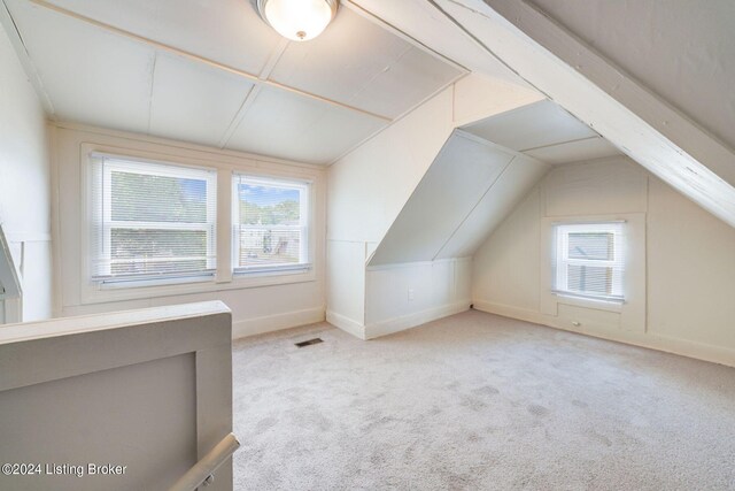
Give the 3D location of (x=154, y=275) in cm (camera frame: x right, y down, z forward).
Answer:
(-201, 28, 278)

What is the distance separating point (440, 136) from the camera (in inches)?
94.5

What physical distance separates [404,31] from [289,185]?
2.27 meters

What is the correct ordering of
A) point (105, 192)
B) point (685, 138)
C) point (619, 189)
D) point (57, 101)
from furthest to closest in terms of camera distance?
1. point (619, 189)
2. point (105, 192)
3. point (57, 101)
4. point (685, 138)

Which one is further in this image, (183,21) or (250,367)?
(250,367)

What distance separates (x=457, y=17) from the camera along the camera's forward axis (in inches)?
43.1

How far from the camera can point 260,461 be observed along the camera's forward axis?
152cm

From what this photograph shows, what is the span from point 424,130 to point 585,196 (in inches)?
87.6

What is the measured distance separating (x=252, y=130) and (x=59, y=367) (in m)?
2.49

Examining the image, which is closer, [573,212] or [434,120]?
[434,120]

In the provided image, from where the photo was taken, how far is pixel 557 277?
3637 mm

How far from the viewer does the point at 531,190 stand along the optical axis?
3.83 m

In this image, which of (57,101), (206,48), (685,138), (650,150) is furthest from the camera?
(57,101)

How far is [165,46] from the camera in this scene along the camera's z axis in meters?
1.68

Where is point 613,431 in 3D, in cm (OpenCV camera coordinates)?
(145, 110, 174)

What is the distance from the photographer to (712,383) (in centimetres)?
227

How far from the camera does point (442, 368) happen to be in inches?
100

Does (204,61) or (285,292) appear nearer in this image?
(204,61)

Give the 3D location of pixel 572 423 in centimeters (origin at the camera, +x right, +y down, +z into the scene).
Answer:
(126, 109, 181)

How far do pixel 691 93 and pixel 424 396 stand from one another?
2.06 metres

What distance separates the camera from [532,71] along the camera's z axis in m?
1.24

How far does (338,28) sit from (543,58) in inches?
46.7

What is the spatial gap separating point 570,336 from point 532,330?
1.23 feet
